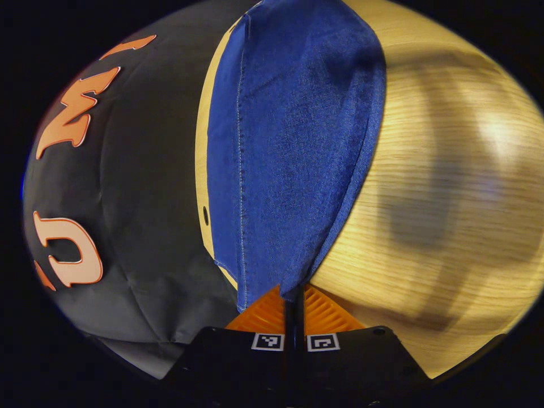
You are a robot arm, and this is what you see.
Identify the one closer to the camera: the point at (164, 102) or the point at (215, 272). Reply in plain English. I'd say the point at (164, 102).
What depth would a depth sensor at the camera report for the spot at (147, 186)? Reply in plain English. About 50.5 centimetres from the camera.
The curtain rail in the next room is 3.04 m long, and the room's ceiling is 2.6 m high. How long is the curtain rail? 3.04 m
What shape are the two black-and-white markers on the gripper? They are roughly square.
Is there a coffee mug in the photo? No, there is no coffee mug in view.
Could you estimate how far the point at (353, 324) is from the camera? Reply in plain English. Close to 6.9 centimetres.
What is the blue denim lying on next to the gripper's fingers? The blue denim is lying on a light wood-grain surface.
Am I right that the point at (236, 330) is closer to the camera than the point at (232, 296), or not? Write 1 for yes and 0 for no. 1
